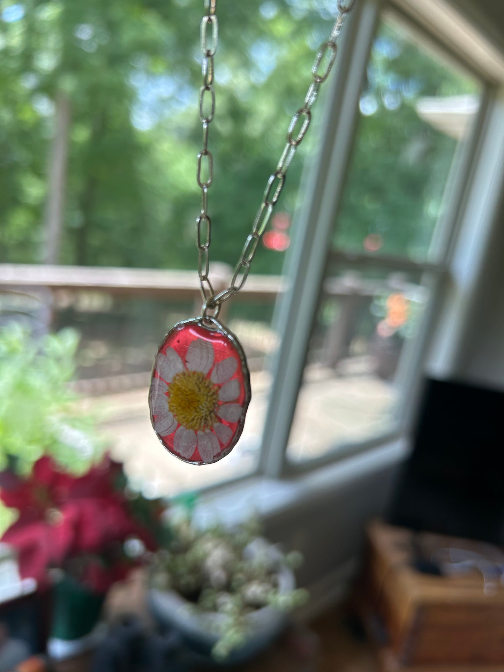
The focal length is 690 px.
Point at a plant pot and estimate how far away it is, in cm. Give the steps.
Position in the image: (211, 621)
Edge pixels: (155, 618), (286, 624)
Apparent size = √((286 − 155)² + (624 − 618)²) = 131 px
Actual size ≈ 23.2 cm
Depth = focal length × actual size ÷ apparent size = 690 × 23.2 ÷ 131 = 122.2 cm
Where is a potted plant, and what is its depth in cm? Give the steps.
Position in the image: (224, 589)
Edge pixels: (152, 566), (290, 610)
Apparent size = √((290 − 152)² + (610 − 566)²) = 145 px
Actual size ≈ 26.6 cm
Depth = focal length × actual size ÷ apparent size = 690 × 26.6 ÷ 145 = 126.6 cm
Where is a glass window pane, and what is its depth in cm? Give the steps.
Position in the image: (403, 146)
Edge pixels: (383, 253), (423, 42)
Apparent size = √((423 − 383)² + (253 − 42)²) = 215 px
Actual size ≈ 55.9 cm
Depth = focal length × actual size ÷ apparent size = 690 × 55.9 ÷ 215 = 179.4 cm
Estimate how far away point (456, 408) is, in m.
1.762
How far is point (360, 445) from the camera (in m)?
2.055
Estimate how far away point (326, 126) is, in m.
1.511
